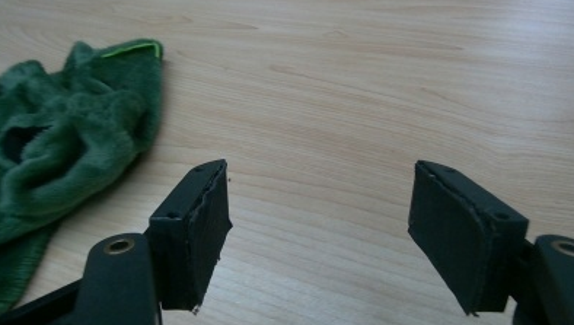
Input: Which would the camera see as farther away: the spot at (x=478, y=150) or the spot at (x=137, y=50)?
Output: the spot at (x=137, y=50)
Input: Tell me how much more distant the spot at (x=461, y=10) is than the spot at (x=450, y=188).
Output: 196 millimeters
Input: In this picture, how far from the camera is the spot at (x=443, y=13)?
Output: 275 millimeters
Input: Is the gap between the camera and the spot at (x=343, y=258) smaller than 280 millimeters? Write 1 for yes and 0 for no.
Output: 1
Input: Estimate the distance that separates the spot at (x=461, y=10) and the spot at (x=450, y=188).
Output: 266 millimeters
Input: I'm wondering how far the spot at (x=343, y=258) is from the spot at (x=478, y=150).
Output: 103 millimeters
Input: dist the spot at (x=443, y=13) to the spot at (x=137, y=50)?
Output: 258 millimeters
